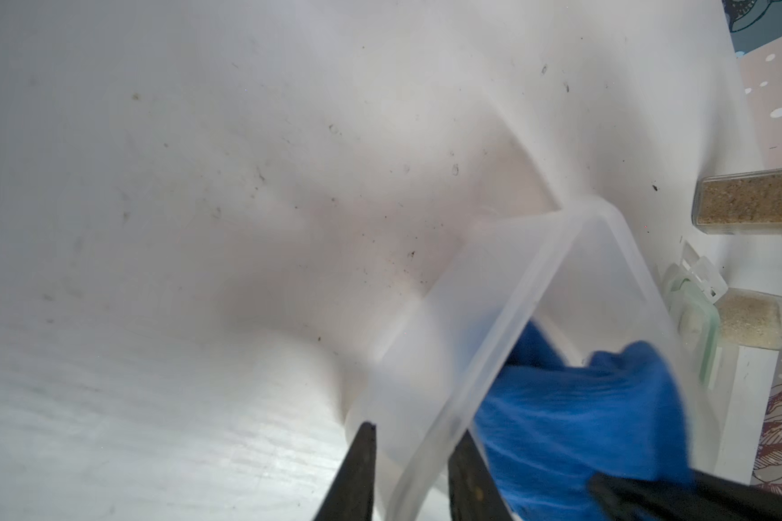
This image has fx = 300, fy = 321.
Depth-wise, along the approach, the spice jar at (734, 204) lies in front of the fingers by 8.8 in.
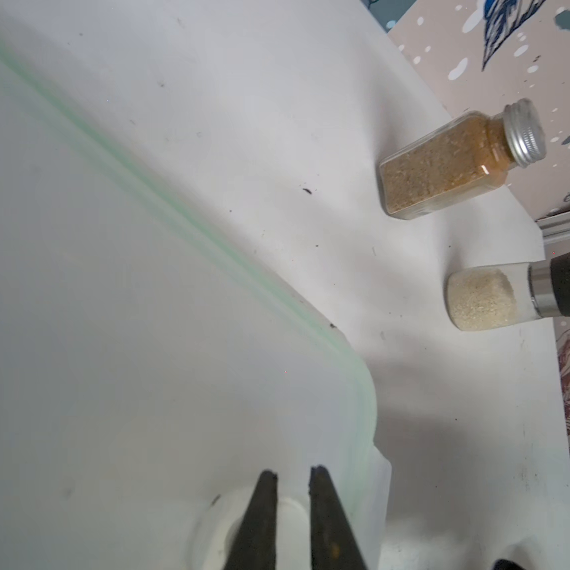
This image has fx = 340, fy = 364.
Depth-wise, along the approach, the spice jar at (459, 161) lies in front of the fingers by 8.0 in.
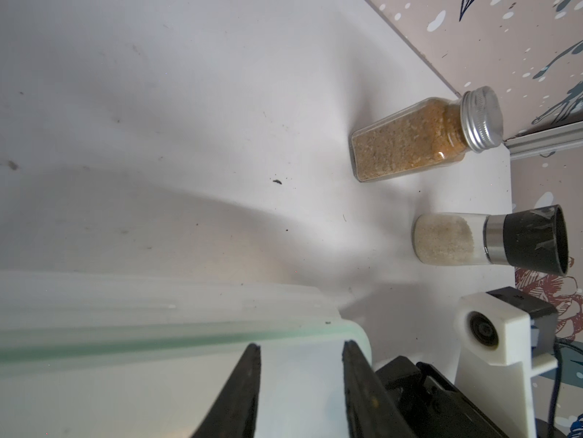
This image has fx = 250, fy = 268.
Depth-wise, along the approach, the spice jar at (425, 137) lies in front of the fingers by 5.4 in.
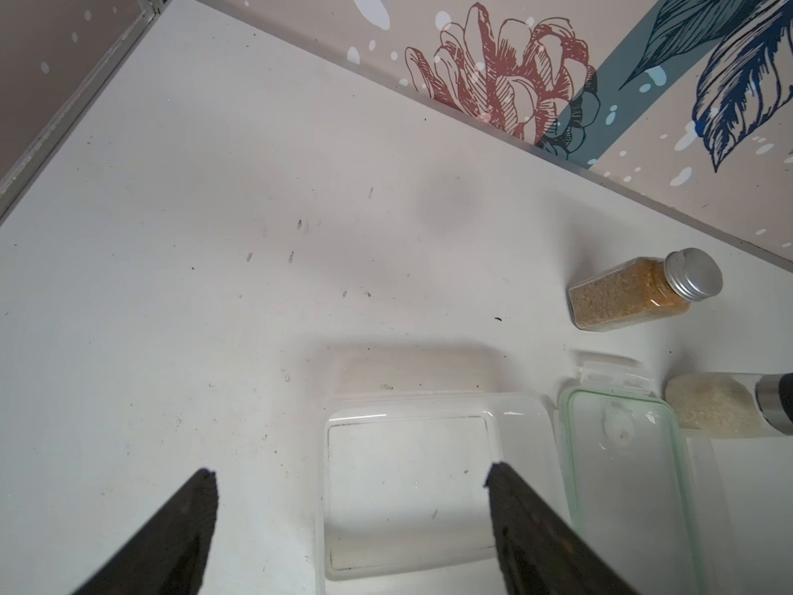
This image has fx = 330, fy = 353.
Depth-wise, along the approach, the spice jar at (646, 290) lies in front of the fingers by 8.3 in.
